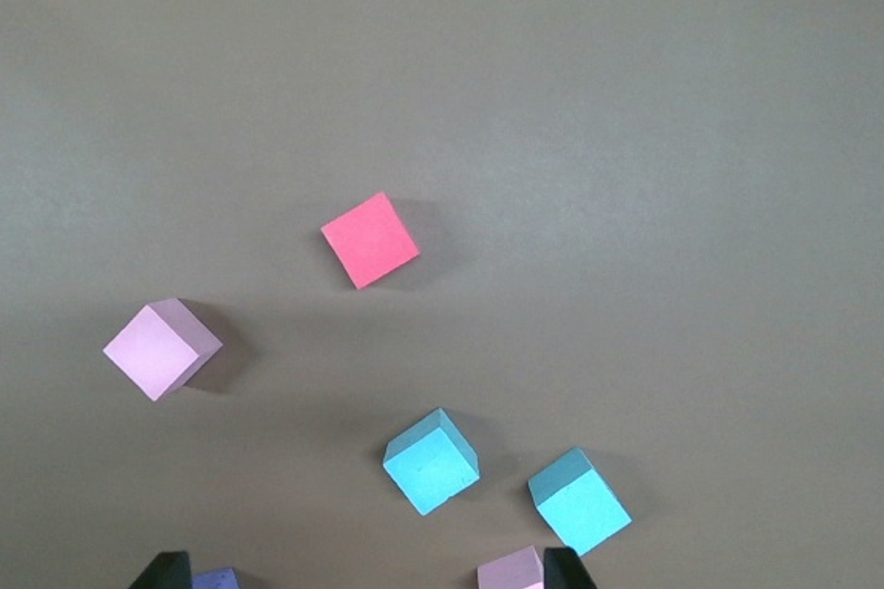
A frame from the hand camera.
Question: With the pink cube seen at (509, 582) as the goal, is the required motion of the pink block seen at (371, 243) to the left or to the right in the image?
1) left
2) right
Answer: 2

Question: Select right or left: which side of the pink block seen at (371, 243) is the light blue block seen at (575, 498) on in the image?
1) left
2) right
Answer: 2

Question: The pink block seen at (371, 243) is the goal: which vertical direction on screen gets the light blue block seen at (575, 498) there?
1) down
2) up
Answer: 2

Question: On the screen, to get to the pink block seen at (371, 243), which vertical direction does the pink cube seen at (509, 582) need to take?
1) down
2) up
Answer: 2

